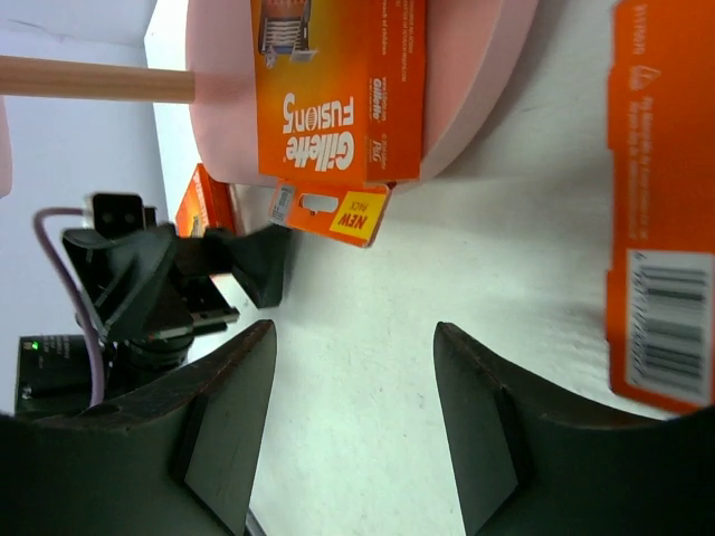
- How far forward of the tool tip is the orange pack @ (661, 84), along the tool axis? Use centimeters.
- Roughly 1.0 cm.
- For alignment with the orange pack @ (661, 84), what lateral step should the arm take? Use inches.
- Close to 2.8 in right.
